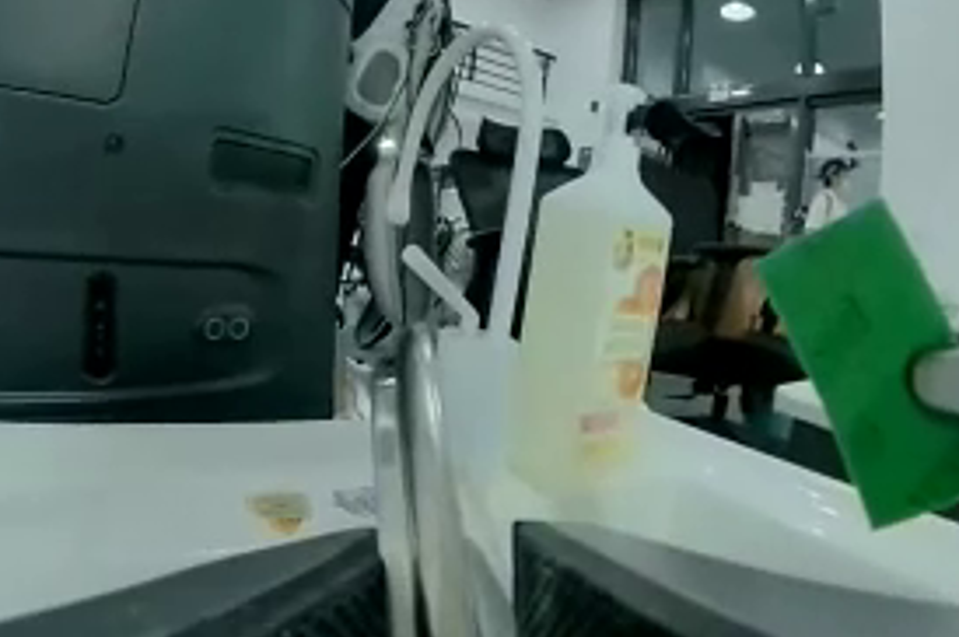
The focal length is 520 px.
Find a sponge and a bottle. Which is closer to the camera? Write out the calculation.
Sponge: at (852, 299), depth ≈ 20.6 cm
Bottle: at (603, 232), depth ≈ 35.5 cm
Depths: 20.6 < 35.5
Closer to the camera: sponge
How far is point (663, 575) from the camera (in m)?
0.074
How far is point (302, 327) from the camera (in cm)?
56.0
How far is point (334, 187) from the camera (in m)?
0.591
